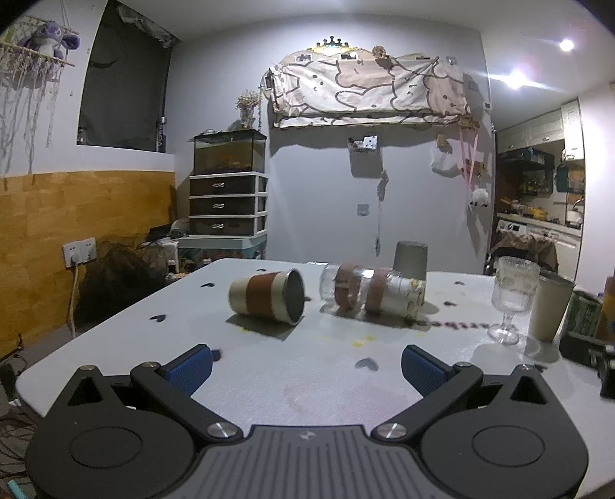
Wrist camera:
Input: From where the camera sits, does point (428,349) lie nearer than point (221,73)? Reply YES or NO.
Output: YES
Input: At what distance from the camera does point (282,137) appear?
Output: 49.3in
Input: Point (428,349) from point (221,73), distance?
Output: 62.4in
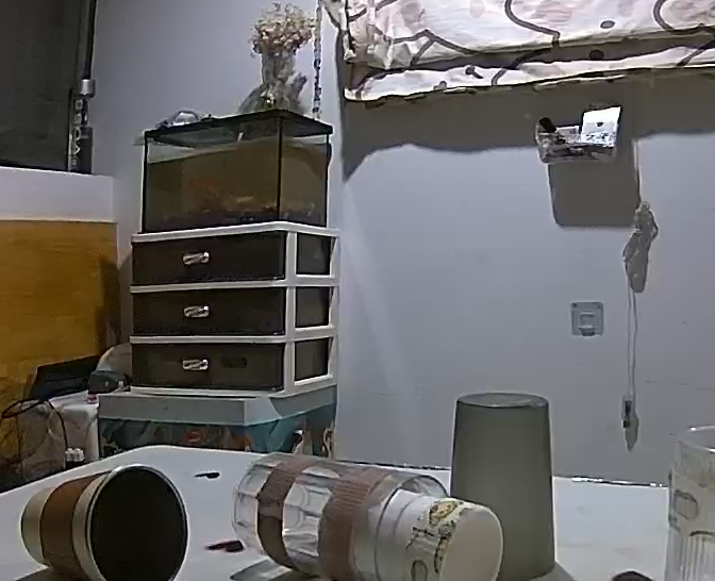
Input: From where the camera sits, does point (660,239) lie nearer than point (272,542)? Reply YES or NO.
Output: NO
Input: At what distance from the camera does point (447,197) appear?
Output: 54.4in
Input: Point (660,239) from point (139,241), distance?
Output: 35.0in
